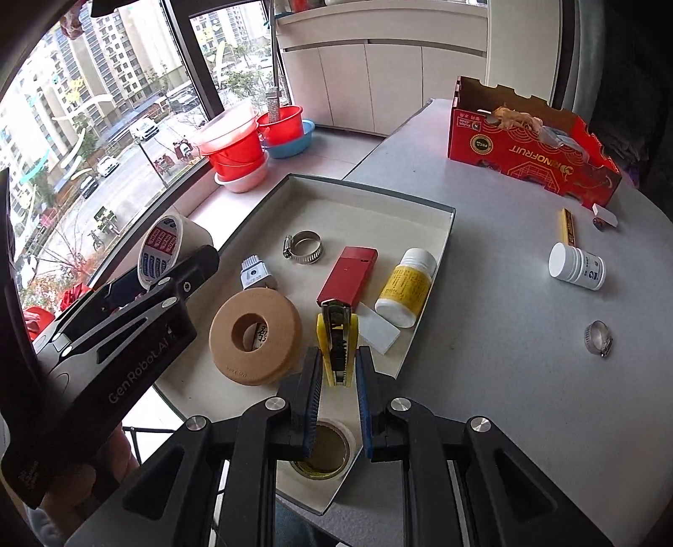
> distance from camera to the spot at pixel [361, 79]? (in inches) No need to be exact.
around 39 inches
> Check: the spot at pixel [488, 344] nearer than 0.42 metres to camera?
yes
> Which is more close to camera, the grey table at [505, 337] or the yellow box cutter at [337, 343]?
the yellow box cutter
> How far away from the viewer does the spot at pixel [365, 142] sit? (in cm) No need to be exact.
around 132 centimetres
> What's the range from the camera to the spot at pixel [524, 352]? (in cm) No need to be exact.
around 18 centimetres
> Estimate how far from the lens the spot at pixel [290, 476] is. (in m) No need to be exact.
around 0.16 metres
